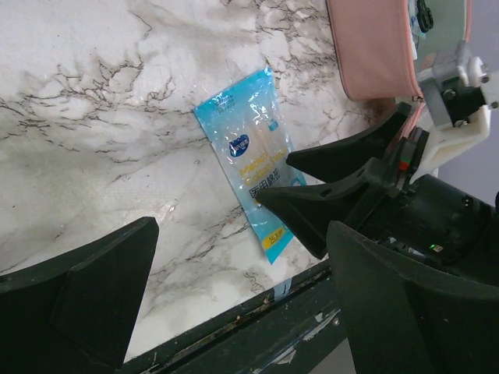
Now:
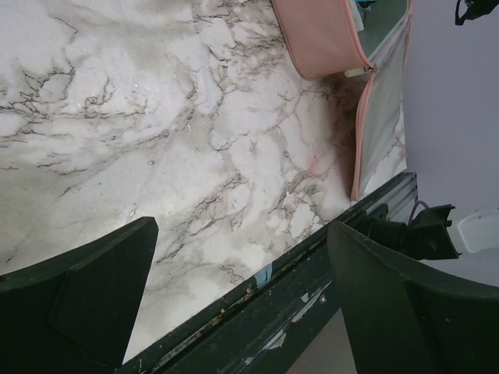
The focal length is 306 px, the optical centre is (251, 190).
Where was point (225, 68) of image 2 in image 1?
[278, 79]
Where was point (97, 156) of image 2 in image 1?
[150, 149]
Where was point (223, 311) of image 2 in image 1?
[238, 317]
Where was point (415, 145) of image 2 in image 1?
[448, 179]
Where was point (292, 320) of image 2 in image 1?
[304, 338]
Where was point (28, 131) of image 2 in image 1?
[94, 117]
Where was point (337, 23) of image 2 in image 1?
[395, 50]
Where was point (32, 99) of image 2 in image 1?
[102, 87]
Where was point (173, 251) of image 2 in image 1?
[203, 251]
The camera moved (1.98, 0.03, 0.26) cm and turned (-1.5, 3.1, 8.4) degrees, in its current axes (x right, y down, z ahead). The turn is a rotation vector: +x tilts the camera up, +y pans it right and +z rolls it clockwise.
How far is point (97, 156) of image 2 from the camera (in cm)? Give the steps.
Match in image 1: (150, 149)
Lens distortion: small
Without the rotation = (150, 149) rotated by (1.5, -3.1, -8.4) degrees = (125, 157)
Parallax in x = 125 - 97 = 28 px
Pixels from centre = 125 - 251 = -126 px
Depth = (focal length * move right - pixels from centre * move ahead) / parallax = (306 * 1.98 - (-126) * 0.26) / 28 = (605.88 - (-32.76)) / 28 = 638.64 / 28 = 22.8 cm
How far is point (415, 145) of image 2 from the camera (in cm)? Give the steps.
Match in image 1: (448, 179)
Lens distortion: small
Without the rotation = (448, 179) rotated by (1.5, -3.1, -8.4) degrees = (422, 145)
Parallax in x = 422 - 415 = 7 px, too small to triangulate
Depth by eye ~ 75.1 cm
